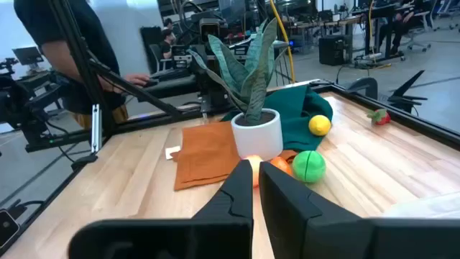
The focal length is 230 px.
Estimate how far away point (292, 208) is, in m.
0.065
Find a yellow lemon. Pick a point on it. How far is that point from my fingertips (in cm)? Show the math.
Where the fingertips would meet: pixel (250, 170), depth ≈ 10.9 cm
Yellow lemon: pixel (320, 122), depth ≈ 48.5 cm
Forward = object depth - fingertip depth = 48.5 - 10.9 = 37.6 cm
Right of the fingertips ≈ 18.2 cm
Down from the fingertips ≈ -3.6 cm
Straight-line distance = sqrt(forward^2 + right^2 + down^2) = sqrt(37.6^2 + 18.2^2 + (-3.6)^2) = 41.9 cm
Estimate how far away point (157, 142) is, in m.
0.631
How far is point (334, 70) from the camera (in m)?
4.227
